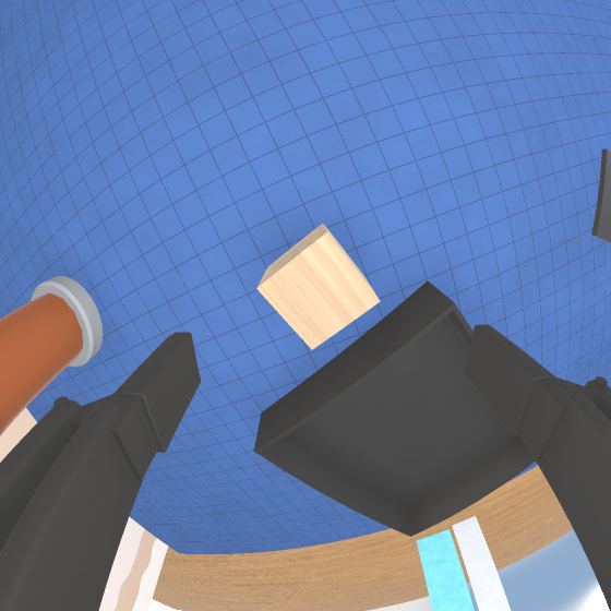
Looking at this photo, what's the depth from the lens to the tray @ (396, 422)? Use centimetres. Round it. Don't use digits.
twenty-seven centimetres
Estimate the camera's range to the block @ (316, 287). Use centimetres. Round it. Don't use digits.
seventeen centimetres
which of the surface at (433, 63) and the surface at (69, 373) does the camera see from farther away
the surface at (69, 373)
